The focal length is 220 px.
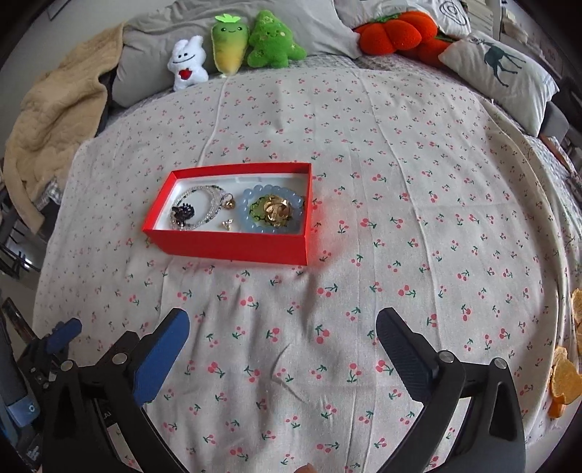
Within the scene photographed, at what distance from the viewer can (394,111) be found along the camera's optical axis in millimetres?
325

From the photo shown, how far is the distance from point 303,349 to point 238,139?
0.314m

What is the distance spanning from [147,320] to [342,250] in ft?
0.765

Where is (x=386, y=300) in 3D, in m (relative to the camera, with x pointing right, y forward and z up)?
(0.096, 0.190, -0.052)

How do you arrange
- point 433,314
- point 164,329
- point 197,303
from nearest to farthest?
1. point 164,329
2. point 433,314
3. point 197,303

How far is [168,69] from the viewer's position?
45.8cm

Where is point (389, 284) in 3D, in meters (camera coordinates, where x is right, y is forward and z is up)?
(0.102, 0.198, -0.038)

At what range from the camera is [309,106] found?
35.0 centimetres

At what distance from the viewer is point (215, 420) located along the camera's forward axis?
0.150 m

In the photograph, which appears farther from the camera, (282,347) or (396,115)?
(396,115)

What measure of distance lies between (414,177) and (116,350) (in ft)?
1.096

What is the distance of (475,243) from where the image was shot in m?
0.198

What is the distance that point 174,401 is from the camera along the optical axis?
161 millimetres

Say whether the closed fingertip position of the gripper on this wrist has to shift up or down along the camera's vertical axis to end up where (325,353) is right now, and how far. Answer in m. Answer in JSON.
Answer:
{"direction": "down", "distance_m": 0.058}

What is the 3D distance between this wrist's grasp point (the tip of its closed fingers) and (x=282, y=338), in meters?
0.079

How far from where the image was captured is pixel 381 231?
0.744 feet

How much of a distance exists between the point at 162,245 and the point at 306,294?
0.172 m

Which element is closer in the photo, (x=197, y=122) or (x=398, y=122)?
(x=398, y=122)

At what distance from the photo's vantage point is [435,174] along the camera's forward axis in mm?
252

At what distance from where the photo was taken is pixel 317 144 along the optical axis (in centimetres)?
29.9

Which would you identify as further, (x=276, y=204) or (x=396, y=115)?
(x=396, y=115)

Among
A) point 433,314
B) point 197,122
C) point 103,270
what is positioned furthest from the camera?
point 197,122

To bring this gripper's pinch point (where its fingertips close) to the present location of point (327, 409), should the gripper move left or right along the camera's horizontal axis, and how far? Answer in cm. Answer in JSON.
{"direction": "right", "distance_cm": 3.4}

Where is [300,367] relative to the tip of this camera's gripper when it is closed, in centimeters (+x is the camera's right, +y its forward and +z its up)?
(1.3, 4.4, -6.9)

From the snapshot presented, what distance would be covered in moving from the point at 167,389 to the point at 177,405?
21mm

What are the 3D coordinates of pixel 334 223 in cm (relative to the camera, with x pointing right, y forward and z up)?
(5.5, 24.3, 2.4)

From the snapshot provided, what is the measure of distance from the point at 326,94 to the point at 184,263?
0.383 metres
